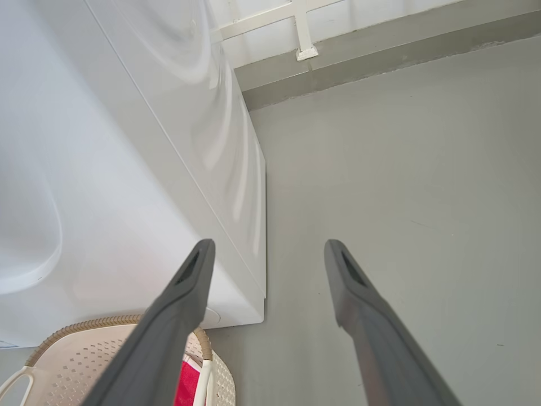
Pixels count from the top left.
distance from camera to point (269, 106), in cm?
102.1 cm
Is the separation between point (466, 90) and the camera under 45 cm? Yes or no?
no
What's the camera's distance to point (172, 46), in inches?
12.0 in
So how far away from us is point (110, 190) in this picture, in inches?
8.9 in
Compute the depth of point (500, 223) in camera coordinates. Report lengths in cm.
47.5 cm
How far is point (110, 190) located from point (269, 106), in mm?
871 mm
